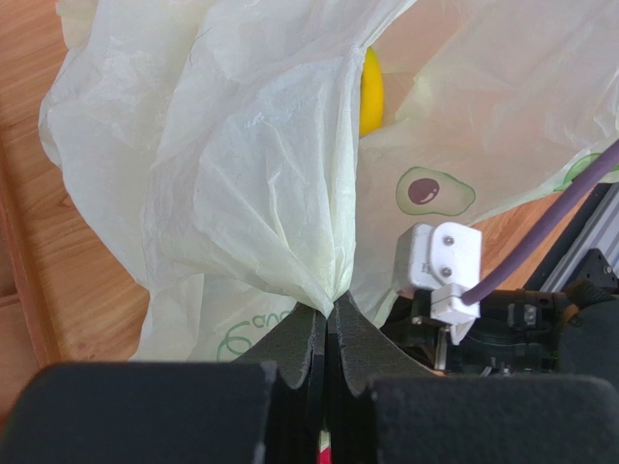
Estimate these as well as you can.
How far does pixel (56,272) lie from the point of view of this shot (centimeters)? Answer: 32.2 cm.
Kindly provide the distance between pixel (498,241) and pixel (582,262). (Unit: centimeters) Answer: 15.9 cm.
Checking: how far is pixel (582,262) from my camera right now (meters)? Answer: 0.563 m.
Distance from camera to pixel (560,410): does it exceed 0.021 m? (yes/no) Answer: Yes.
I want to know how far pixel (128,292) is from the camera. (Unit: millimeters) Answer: 339 mm.
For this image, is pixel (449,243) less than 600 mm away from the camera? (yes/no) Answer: Yes.
